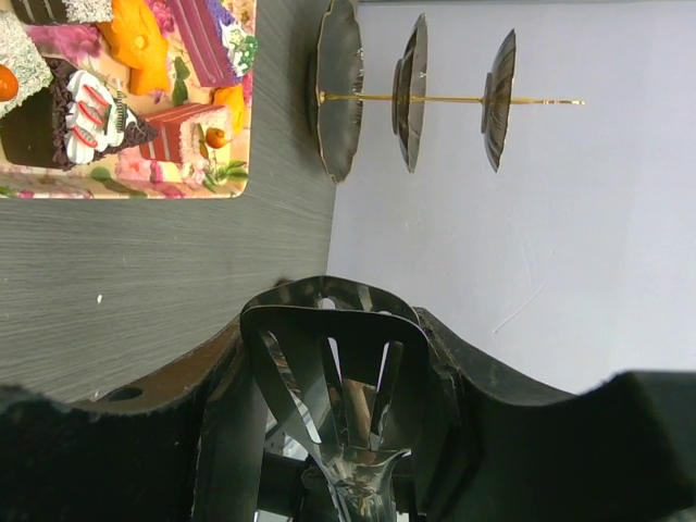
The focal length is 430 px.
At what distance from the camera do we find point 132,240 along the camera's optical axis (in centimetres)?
28.5

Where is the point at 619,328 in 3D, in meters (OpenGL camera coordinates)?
(0.450, -0.109, -0.705)

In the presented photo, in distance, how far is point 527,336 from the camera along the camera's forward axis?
0.736m

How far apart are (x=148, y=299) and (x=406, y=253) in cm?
53.4

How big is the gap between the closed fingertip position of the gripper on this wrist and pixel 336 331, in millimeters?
42

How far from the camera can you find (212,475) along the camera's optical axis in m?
0.073

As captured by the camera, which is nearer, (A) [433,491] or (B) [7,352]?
(A) [433,491]

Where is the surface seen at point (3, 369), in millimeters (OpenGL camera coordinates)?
(-171, -53, -210)

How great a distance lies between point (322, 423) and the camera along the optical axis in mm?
125

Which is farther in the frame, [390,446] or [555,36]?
[555,36]

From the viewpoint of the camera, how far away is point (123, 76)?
25.4cm

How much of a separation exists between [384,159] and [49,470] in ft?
2.582

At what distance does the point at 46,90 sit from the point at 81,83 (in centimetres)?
1.4

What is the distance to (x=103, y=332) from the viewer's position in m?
0.270

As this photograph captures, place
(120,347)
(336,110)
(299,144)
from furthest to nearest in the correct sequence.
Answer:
(336,110) > (299,144) > (120,347)

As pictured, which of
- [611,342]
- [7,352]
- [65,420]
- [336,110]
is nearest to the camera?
[65,420]

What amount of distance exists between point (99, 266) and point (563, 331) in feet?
2.315

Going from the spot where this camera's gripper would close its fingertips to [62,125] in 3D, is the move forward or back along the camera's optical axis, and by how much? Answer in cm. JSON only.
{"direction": "forward", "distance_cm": 3.8}

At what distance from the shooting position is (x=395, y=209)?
784 millimetres

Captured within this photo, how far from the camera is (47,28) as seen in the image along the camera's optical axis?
20.5 cm

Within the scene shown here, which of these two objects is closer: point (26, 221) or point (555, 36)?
point (26, 221)

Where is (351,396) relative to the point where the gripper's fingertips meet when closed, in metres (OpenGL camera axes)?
(0.004, -0.018, 0.032)

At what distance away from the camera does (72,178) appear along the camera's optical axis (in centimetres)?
22.9

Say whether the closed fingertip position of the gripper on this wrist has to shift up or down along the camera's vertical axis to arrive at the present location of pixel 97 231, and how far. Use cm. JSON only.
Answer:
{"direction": "up", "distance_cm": 3.8}

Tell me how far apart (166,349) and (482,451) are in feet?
1.053

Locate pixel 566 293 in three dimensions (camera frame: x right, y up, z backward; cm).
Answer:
(36.9, -5.1, -72.2)

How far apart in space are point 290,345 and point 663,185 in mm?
796
